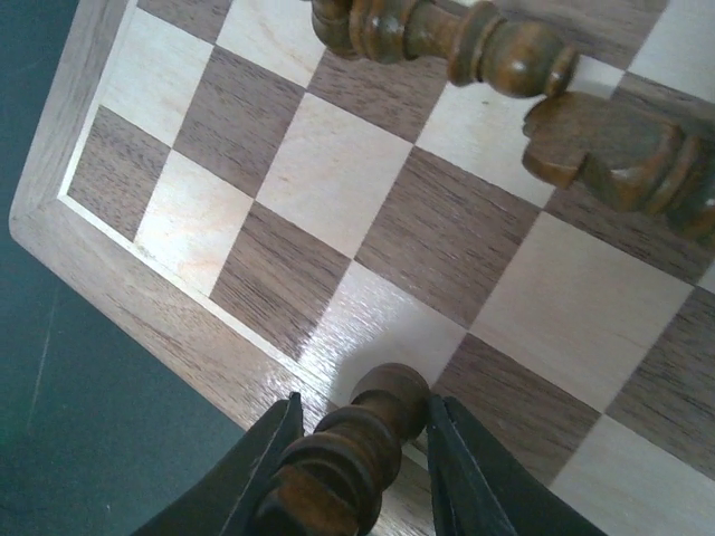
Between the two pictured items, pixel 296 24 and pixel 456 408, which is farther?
pixel 296 24

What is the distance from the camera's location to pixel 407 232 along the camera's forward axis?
0.099 meters

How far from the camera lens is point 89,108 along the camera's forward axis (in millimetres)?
130

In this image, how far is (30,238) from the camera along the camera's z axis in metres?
0.142

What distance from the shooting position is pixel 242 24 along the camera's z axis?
0.111 meters

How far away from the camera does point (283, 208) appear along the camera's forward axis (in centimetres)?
10.9

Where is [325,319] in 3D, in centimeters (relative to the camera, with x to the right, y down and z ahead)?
(-0.7, 1.2, 10.7)

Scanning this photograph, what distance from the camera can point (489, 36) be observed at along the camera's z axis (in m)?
0.075

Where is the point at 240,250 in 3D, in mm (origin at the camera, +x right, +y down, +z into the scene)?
(-29, -5, 114)

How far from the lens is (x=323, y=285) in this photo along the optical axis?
0.349 ft

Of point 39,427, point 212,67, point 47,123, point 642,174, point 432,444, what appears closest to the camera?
point 642,174

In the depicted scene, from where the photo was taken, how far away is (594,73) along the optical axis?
0.084 m

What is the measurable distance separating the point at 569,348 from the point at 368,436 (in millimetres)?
45

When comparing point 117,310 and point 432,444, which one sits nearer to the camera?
point 432,444

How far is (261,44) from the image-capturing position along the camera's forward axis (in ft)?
0.359

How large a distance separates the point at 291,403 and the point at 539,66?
7.6cm

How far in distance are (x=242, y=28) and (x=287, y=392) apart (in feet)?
0.307

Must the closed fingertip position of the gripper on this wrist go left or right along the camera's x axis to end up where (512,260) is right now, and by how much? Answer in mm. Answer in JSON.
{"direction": "right", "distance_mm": 31}

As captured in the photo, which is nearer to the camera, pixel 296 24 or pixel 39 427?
pixel 296 24

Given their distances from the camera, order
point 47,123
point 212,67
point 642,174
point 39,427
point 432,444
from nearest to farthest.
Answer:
point 642,174, point 432,444, point 212,67, point 47,123, point 39,427

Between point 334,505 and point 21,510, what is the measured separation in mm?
197

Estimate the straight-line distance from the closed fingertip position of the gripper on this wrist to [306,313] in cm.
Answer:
2.9

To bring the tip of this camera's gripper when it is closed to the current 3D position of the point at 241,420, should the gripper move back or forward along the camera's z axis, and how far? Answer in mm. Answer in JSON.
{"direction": "forward", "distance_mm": 21}

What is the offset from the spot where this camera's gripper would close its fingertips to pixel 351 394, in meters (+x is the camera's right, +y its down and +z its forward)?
(-0.003, -0.003, 0.010)

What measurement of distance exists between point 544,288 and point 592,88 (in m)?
0.040

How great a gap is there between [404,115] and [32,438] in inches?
7.75

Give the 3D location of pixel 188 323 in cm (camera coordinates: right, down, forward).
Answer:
(-4.6, 1.5, 12.1)
